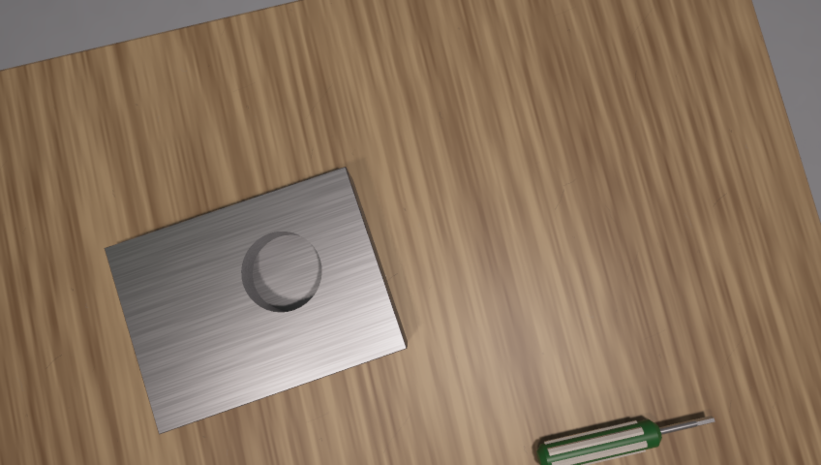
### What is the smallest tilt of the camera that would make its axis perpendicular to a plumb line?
Roughly 85°.

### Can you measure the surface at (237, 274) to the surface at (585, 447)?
Roughly 20.5cm.

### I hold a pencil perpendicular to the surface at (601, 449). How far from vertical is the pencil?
Roughly 7°.

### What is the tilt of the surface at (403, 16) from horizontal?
Roughly 0°.

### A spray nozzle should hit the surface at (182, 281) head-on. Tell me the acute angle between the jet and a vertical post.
Roughly 0°.

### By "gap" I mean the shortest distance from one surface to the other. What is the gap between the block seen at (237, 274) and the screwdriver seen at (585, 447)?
Roughly 9.1cm.

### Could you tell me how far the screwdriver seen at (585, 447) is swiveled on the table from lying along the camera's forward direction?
Roughly 81°.

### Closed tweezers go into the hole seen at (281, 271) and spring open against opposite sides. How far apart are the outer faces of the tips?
Roughly 4.2cm.

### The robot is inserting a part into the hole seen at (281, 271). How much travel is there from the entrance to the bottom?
Roughly 2.2cm.

